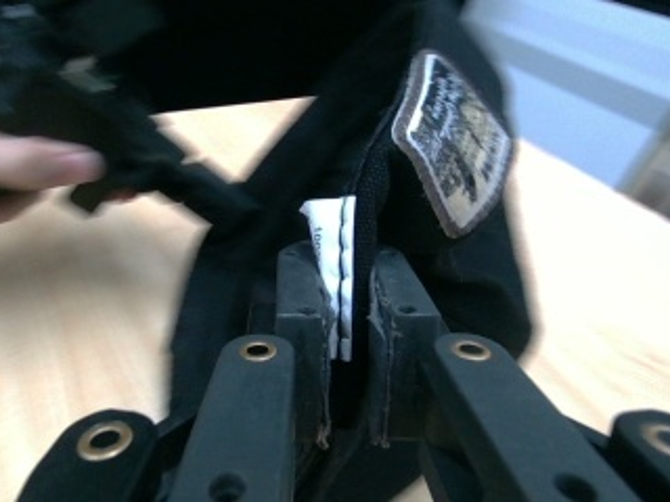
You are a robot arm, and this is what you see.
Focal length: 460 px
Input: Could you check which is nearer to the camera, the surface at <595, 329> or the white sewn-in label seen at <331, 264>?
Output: white sewn-in label seen at <331, 264>
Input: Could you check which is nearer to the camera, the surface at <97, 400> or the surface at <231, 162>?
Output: surface at <97, 400>
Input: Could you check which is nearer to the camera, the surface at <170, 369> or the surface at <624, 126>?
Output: surface at <170, 369>
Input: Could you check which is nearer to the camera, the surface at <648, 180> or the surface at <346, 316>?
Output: surface at <346, 316>
